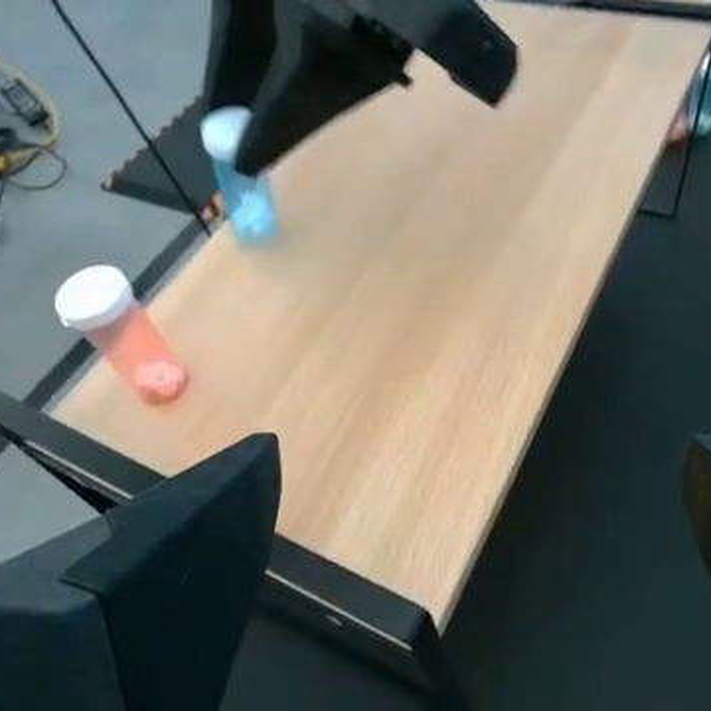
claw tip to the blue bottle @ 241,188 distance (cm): 22.3
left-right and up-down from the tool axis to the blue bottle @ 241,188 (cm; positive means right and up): (-9.1, 3.1)
